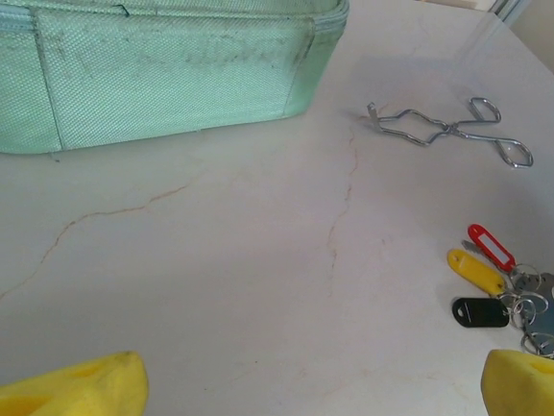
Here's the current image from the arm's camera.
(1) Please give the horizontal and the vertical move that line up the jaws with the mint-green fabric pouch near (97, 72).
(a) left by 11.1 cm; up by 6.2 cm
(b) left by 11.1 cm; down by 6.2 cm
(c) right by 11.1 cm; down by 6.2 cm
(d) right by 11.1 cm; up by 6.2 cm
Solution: (a) left by 11.1 cm; up by 6.2 cm
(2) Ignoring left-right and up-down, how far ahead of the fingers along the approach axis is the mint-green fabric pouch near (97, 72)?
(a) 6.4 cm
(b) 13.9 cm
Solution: (b) 13.9 cm
